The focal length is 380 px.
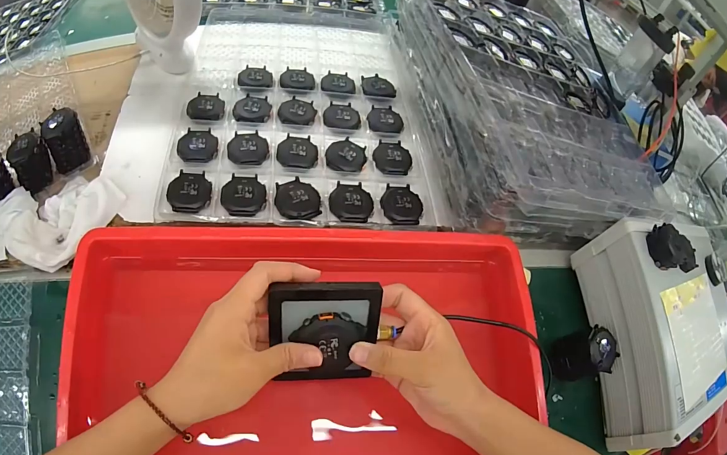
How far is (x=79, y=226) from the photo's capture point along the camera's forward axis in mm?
320

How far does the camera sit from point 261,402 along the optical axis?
1.018 ft

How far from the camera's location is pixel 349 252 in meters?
0.345

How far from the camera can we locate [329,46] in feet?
1.852

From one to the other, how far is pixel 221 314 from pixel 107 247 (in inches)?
6.11

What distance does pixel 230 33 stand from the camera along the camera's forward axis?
1.747 feet

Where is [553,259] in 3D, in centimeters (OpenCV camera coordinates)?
(27.0, 3.6, 49.0)

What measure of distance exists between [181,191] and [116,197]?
0.078 meters

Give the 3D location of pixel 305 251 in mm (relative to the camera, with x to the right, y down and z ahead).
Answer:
(-51, 21, 331)

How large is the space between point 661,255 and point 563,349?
17.6 cm

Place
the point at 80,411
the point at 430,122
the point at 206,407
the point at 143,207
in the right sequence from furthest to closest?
the point at 430,122, the point at 143,207, the point at 80,411, the point at 206,407

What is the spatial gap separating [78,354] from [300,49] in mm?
511

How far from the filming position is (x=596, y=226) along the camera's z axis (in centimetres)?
42.9

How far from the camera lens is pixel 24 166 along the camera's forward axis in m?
0.304

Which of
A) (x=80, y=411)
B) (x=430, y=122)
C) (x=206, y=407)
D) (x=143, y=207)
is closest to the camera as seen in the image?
(x=206, y=407)

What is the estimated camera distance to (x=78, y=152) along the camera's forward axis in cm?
35.6

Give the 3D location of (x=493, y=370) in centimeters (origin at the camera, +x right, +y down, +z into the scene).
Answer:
(14.3, 14.5, 36.8)

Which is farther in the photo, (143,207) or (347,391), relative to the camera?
(143,207)

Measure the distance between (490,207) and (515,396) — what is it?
19.4 centimetres

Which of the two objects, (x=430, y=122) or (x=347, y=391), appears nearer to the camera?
(x=347, y=391)

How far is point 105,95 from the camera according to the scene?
455 mm

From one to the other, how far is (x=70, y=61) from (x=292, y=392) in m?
0.657

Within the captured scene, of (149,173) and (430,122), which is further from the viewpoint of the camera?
(430,122)
